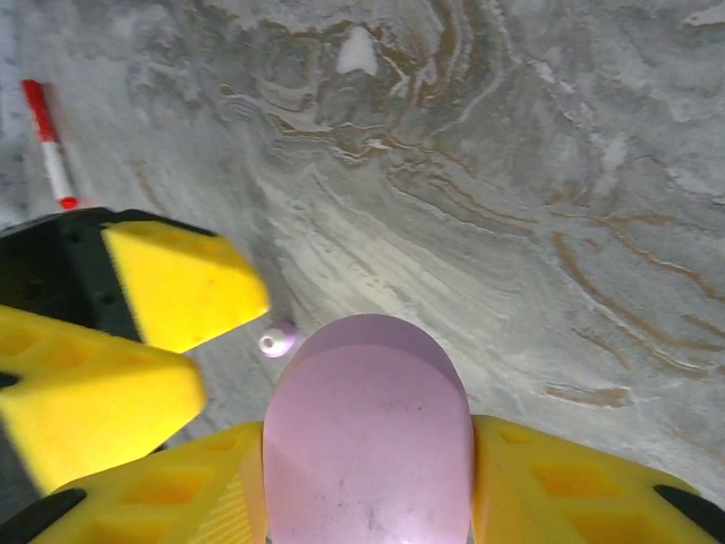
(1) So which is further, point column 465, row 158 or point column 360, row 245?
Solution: point column 360, row 245
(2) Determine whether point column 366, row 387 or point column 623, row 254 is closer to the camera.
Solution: point column 366, row 387
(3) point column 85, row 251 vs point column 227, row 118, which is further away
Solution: point column 227, row 118
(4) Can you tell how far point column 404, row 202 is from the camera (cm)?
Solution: 17.0
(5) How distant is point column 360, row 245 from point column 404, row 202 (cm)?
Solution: 2.9
